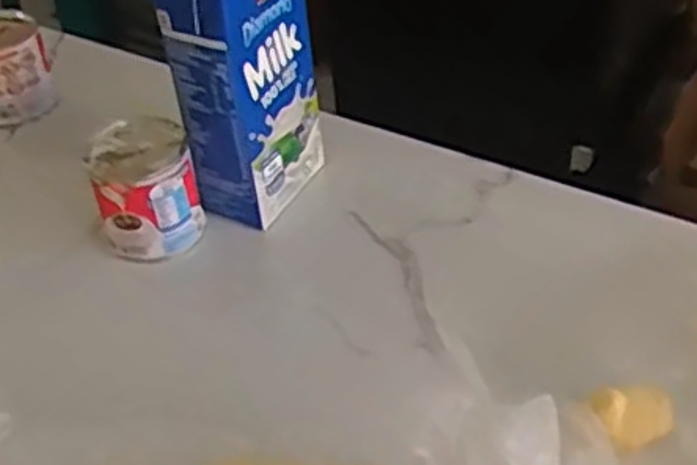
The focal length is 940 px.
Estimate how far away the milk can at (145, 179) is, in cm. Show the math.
Opposite edges: (126, 118), (165, 258)
Actual span ≈ 10.6 cm
Apparent span = √((165 − 126)² + (258 − 118)²) = 145 px
Distance from the camera = focal length × actual span ÷ apparent span = 940 × 10.6 ÷ 145 = 68.7 cm
